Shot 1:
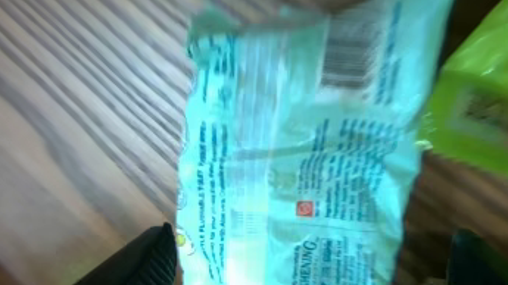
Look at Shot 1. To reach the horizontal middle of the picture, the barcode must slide left.
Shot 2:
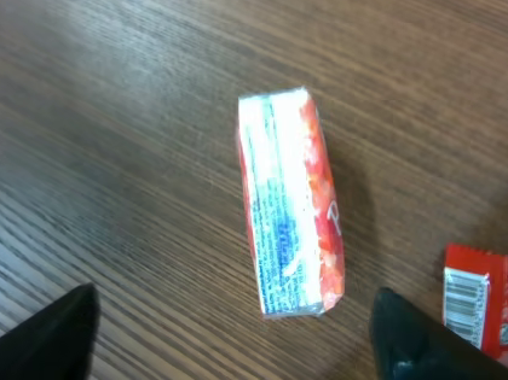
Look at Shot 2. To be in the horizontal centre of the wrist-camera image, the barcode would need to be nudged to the left.
